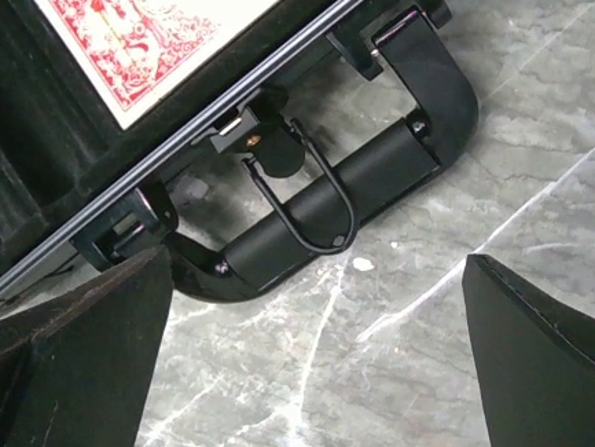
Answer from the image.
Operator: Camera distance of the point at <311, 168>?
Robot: 241 mm
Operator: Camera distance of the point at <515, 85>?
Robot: 213 mm
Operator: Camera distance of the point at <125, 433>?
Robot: 125 mm
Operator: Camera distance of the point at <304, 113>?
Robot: 238 mm
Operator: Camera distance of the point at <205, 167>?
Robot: 255 mm
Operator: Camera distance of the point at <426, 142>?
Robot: 207 mm
